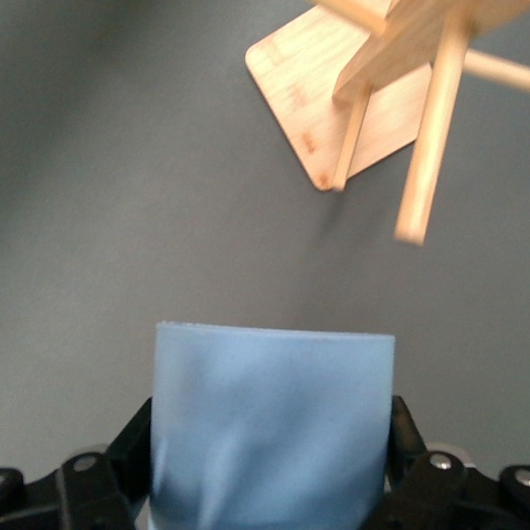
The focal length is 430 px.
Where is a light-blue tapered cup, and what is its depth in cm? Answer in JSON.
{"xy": [271, 419], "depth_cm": 11.9}
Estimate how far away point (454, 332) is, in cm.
52.3
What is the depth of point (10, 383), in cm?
52.6
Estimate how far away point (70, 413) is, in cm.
53.9
